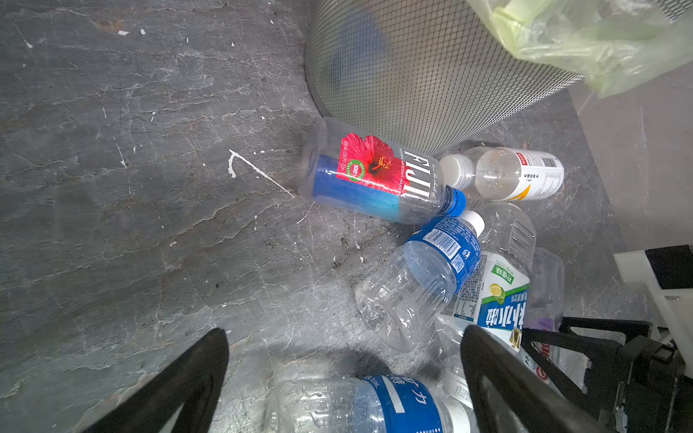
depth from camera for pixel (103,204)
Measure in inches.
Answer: 6.9 inches.
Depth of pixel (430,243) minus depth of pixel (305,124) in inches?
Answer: -1.5 inches.
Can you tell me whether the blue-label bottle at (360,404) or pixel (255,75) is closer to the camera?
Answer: The blue-label bottle at (360,404).
